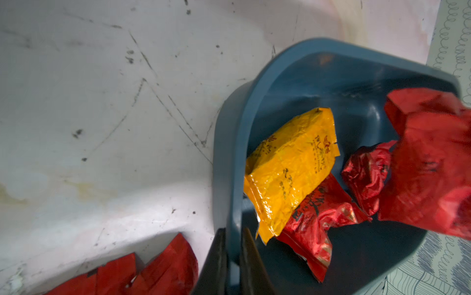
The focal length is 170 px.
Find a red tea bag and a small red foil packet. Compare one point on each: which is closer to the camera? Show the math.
Red tea bag: at (425, 194), depth ≈ 11.8 cm
Small red foil packet: at (327, 209), depth ≈ 14.1 cm
Compare the depths: 11.8 < 14.1
Closer to the camera: red tea bag
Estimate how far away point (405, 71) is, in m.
0.11
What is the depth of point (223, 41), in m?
0.12
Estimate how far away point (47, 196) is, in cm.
8.6
